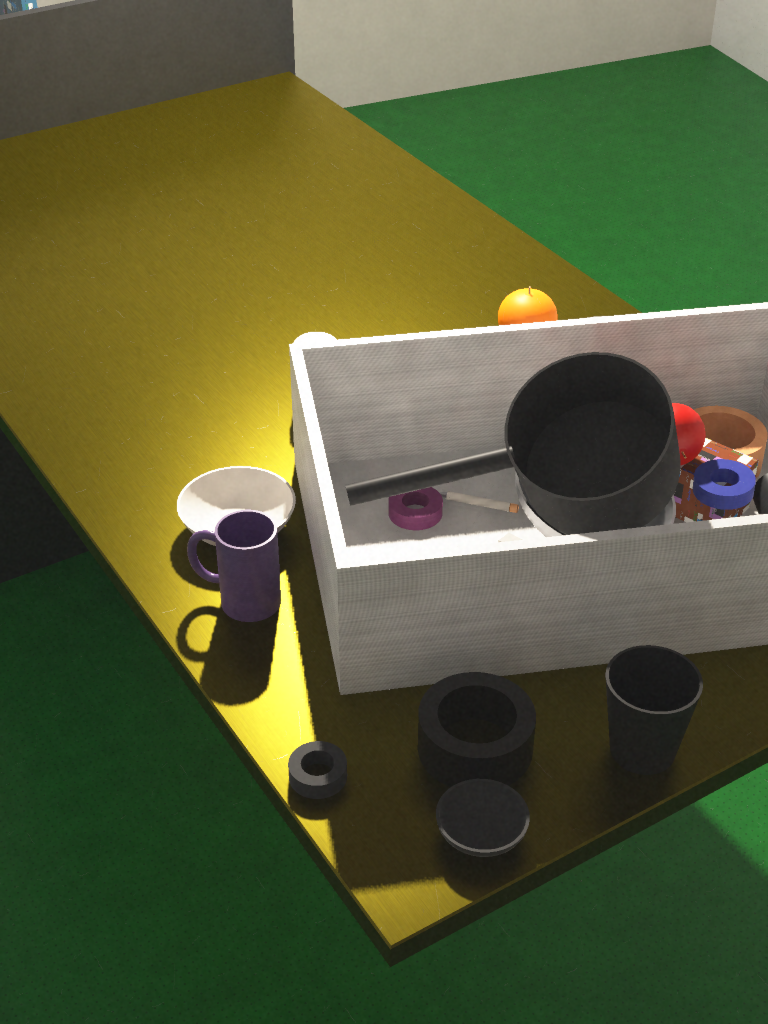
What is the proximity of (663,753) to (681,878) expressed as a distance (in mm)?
1164

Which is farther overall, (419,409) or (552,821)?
(419,409)

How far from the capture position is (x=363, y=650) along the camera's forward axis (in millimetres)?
1462

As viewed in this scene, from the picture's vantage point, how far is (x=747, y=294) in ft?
12.982

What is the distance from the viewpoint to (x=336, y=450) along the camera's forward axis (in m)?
1.787

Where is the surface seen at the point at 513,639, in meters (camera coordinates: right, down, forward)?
(0.131, 0.129, 1.487)

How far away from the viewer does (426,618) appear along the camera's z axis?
144.9 centimetres

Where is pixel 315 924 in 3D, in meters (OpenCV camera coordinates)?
(-0.111, 0.670, 2.392)

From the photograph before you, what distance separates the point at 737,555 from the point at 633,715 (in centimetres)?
21.9

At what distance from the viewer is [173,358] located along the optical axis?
78.15 inches

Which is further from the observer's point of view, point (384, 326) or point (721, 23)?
point (721, 23)

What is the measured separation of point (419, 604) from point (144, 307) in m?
0.843

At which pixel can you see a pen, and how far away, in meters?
(480, 501), 1.725 meters

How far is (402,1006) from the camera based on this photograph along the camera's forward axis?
227.5 centimetres

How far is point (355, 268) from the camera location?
2176 mm

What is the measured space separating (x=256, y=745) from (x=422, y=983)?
3.348 ft

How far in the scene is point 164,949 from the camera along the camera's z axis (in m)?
2.355
